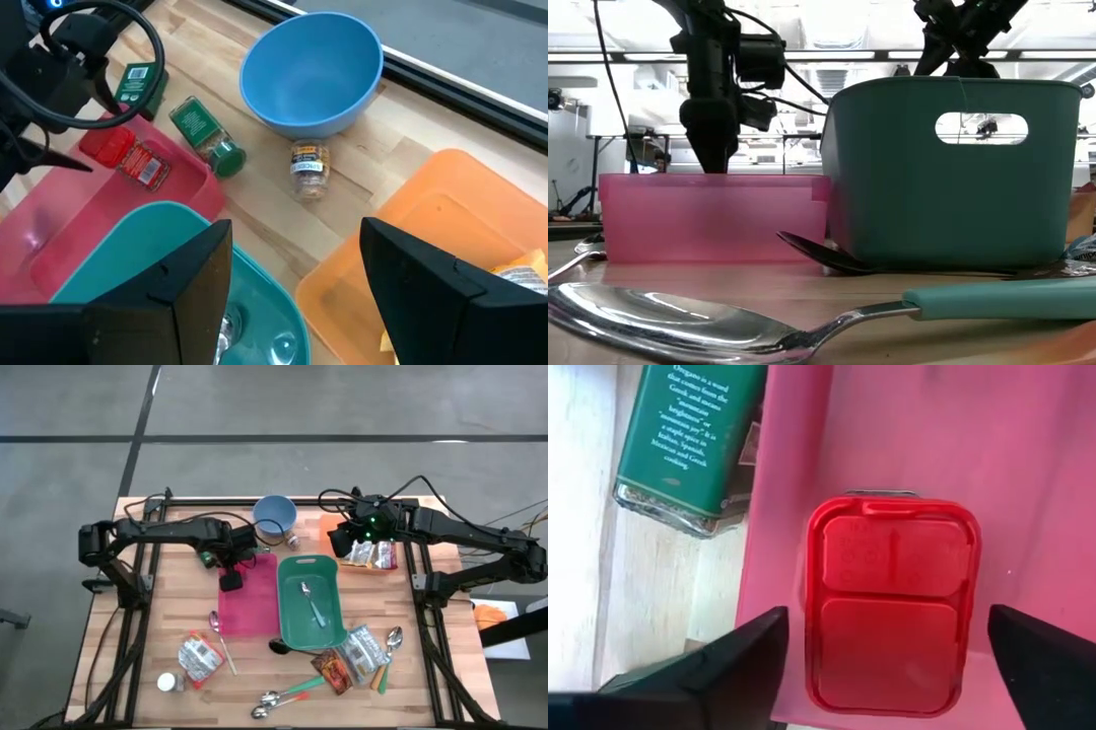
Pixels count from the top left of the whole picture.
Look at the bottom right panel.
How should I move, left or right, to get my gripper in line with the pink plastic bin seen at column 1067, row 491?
right
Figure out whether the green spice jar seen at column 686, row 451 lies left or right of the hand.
left
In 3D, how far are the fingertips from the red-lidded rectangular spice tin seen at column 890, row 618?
1.5 centimeters
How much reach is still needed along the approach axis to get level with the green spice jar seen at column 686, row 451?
3.5 centimeters
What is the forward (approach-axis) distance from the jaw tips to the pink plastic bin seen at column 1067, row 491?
7.2 centimeters
